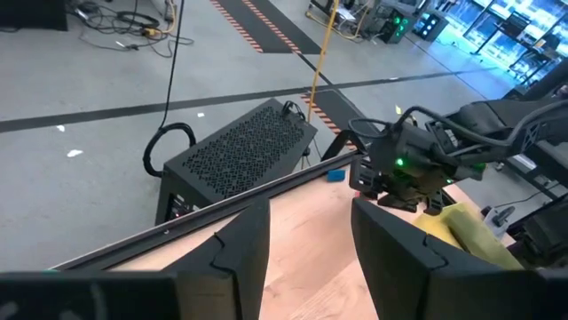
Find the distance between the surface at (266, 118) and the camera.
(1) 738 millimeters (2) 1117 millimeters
2
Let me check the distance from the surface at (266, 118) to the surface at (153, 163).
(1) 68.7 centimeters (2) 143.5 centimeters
1
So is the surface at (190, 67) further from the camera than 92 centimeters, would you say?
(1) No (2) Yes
2
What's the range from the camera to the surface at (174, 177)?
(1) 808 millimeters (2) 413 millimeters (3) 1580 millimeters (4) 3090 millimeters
1
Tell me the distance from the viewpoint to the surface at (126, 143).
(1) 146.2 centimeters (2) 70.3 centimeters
1
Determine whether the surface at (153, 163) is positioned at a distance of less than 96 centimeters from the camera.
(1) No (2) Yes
1
